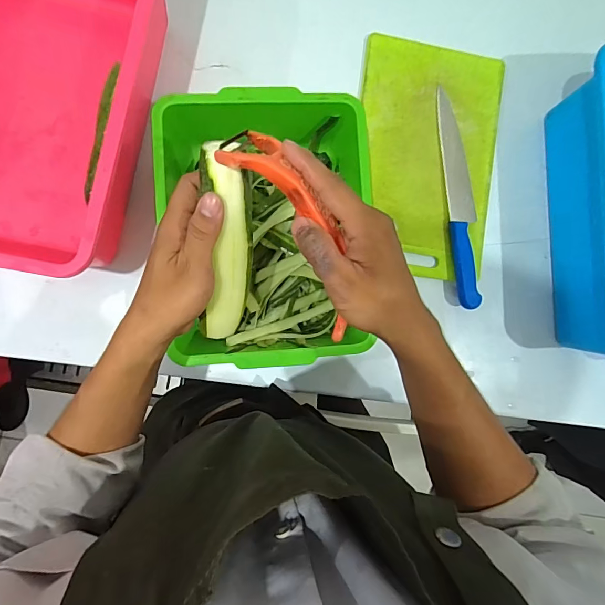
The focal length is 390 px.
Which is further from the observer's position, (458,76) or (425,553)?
(458,76)

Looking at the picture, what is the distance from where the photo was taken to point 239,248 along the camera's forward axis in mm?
313

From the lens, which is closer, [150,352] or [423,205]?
[150,352]

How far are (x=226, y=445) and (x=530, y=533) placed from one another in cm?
25.1

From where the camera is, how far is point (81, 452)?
0.991 ft

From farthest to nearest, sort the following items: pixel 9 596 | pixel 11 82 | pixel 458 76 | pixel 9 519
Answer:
pixel 458 76, pixel 11 82, pixel 9 519, pixel 9 596

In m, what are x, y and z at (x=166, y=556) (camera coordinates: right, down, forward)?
(-0.068, 0.127, 0.194)

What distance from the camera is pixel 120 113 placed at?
0.384 m

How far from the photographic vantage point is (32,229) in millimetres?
493

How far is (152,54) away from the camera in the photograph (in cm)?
49.7

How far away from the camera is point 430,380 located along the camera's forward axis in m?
0.300

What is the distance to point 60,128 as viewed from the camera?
19.73 inches

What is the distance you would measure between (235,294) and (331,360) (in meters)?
0.236

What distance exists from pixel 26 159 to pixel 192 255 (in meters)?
0.376

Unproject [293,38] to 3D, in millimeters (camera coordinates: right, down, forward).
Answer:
(-13, -375, 548)

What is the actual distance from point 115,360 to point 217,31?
47.8 centimetres

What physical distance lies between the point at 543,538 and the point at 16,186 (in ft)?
2.208

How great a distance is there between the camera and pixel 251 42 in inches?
21.31

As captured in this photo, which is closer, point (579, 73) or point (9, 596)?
point (9, 596)

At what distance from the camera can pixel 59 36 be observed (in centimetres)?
50.0

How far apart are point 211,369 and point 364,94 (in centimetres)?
43.4

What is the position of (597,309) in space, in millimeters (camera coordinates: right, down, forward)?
(367, 9, 480)

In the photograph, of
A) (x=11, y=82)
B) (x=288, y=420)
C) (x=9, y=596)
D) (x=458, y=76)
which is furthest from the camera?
(x=458, y=76)
